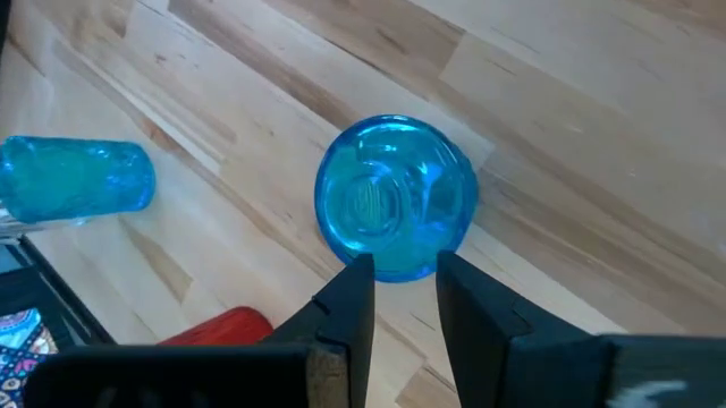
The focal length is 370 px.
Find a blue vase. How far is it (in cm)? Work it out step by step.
Pixel: (69, 177)
Edge pixels: (77, 139), (77, 217)
Size in pixels = 217 - 139 = 78 px
Physical size ≈ 6.0 cm
Distance = focal length · physical size / size in pixels = 370 · 6.0 / 78 = 28.5 cm
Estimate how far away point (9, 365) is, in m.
1.608
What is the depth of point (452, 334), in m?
0.091
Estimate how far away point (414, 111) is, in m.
0.222
